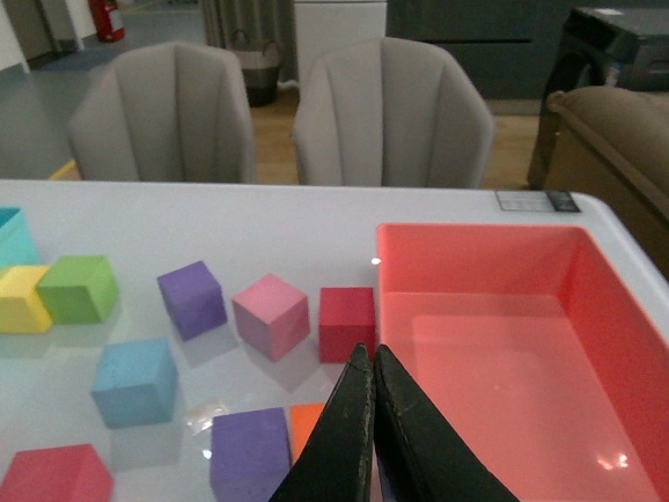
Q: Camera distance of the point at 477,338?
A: Around 529 mm
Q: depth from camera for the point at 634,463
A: Around 405 mm
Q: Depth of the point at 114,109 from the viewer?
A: Around 1115 mm
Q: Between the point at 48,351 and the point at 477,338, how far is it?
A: Around 497 mm
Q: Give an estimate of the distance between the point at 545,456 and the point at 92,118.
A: Around 1133 mm
